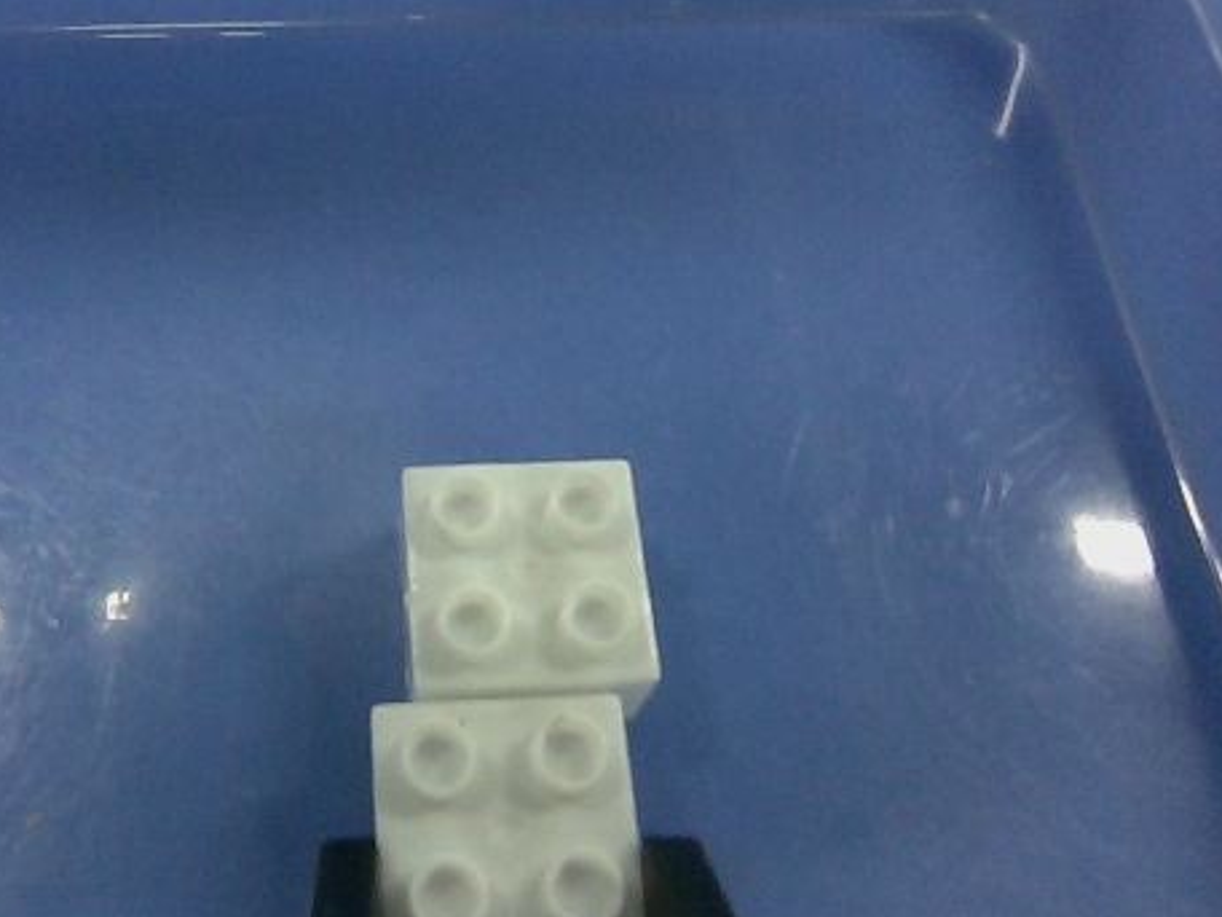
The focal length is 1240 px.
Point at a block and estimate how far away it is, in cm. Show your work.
Location: (505, 797)
Edge pixels: (379, 843), (636, 826)
Apparent span = √((636 - 379)² + (843 - 826)²) = 258 px
Actual span ≈ 3.0 cm
Depth = focal length × actual span / apparent span = 1240 × 3.0 / 258 = 14.4 cm
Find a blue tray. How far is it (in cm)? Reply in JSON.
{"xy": [71, 199], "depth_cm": 21.5}
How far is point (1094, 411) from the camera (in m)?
0.199
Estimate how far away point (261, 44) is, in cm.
23.2
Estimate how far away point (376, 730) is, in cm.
15.0
